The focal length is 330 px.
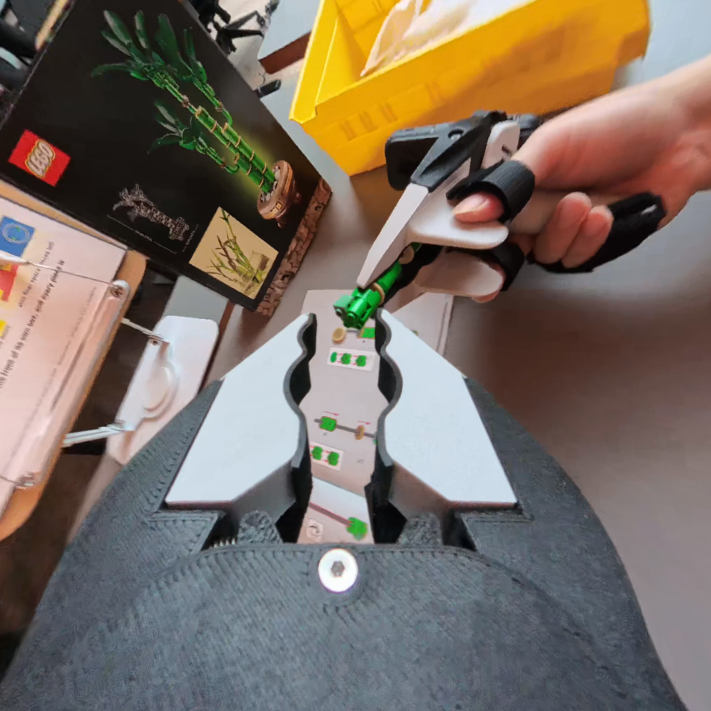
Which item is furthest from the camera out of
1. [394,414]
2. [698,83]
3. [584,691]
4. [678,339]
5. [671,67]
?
[671,67]

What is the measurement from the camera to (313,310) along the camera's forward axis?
0.375m

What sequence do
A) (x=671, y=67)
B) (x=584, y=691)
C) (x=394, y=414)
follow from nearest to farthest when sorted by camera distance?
1. (x=584, y=691)
2. (x=394, y=414)
3. (x=671, y=67)

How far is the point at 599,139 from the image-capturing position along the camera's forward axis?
0.520 ft

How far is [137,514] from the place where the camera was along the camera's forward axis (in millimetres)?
62

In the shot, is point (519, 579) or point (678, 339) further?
point (678, 339)

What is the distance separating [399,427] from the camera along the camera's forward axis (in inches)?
3.15

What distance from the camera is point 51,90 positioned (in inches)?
8.21

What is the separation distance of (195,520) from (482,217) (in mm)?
174

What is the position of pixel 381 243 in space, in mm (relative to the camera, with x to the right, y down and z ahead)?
(14, -60, 173)

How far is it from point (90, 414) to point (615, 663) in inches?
103.38

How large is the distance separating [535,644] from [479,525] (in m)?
0.018

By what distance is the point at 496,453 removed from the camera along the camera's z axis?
7.4 cm

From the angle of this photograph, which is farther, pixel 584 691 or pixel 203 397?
pixel 203 397

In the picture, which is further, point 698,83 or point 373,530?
point 373,530

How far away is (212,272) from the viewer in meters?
0.331

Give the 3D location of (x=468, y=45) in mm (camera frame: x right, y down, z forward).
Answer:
(89, -244, 248)

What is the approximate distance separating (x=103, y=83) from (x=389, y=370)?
0.308 m

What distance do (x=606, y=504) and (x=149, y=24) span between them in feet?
1.520

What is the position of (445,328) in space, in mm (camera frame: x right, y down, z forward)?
(79, -24, 290)

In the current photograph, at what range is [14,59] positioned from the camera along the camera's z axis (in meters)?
1.530

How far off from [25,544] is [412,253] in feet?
9.467

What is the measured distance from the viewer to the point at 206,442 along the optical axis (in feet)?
0.248
